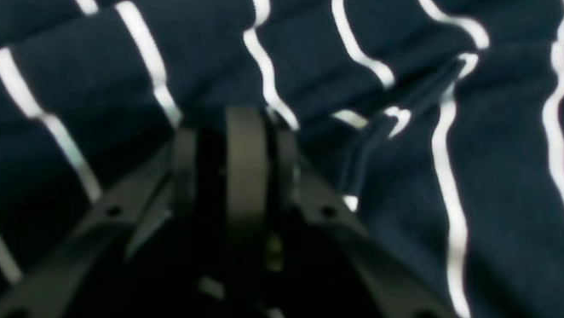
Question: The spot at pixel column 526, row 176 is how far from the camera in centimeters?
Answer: 14.2 centimeters

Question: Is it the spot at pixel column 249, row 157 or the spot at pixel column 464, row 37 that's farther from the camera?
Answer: The spot at pixel column 464, row 37

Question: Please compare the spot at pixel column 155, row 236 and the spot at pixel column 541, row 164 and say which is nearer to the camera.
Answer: The spot at pixel column 155, row 236

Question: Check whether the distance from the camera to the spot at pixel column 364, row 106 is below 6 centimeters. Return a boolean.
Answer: False

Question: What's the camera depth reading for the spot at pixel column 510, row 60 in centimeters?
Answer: 14.7 centimeters

